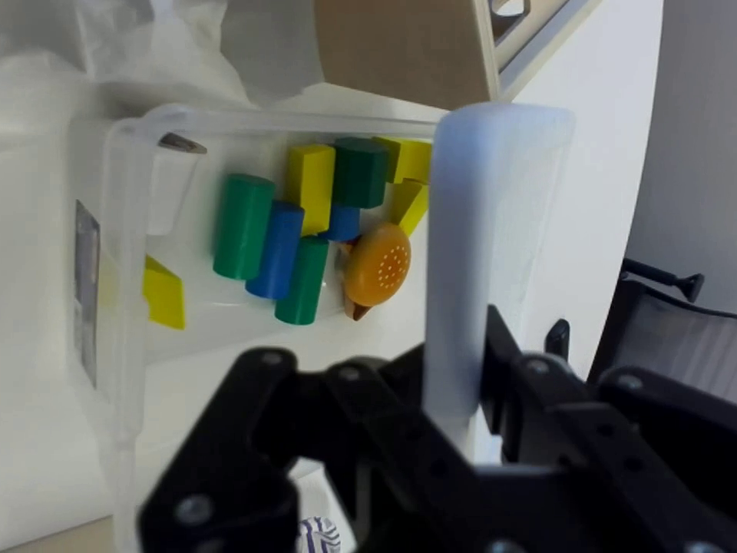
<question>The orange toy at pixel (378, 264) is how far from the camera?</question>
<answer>46.6 centimeters</answer>
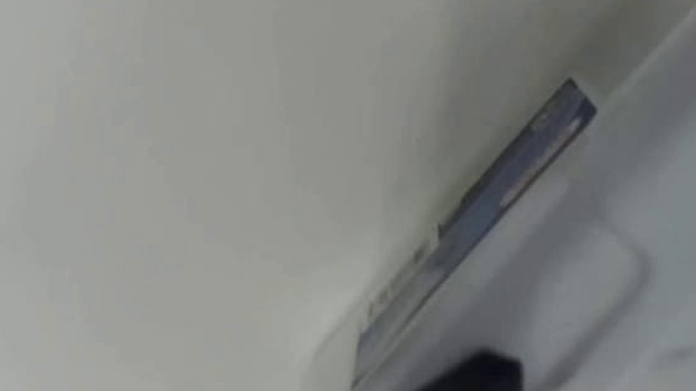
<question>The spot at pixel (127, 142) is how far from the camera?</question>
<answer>24.6 centimeters</answer>
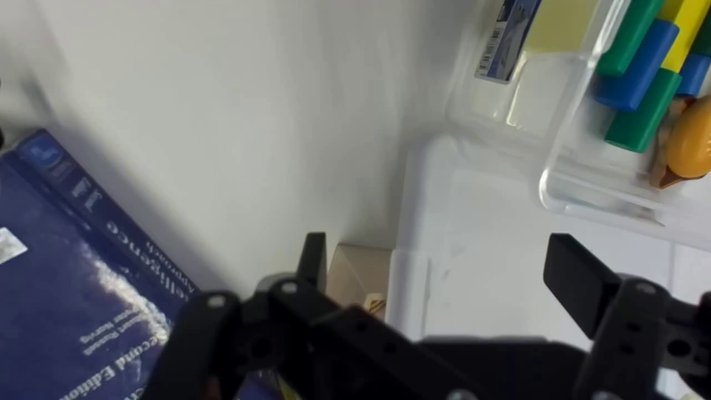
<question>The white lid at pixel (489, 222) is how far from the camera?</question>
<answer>28.3 centimeters</answer>
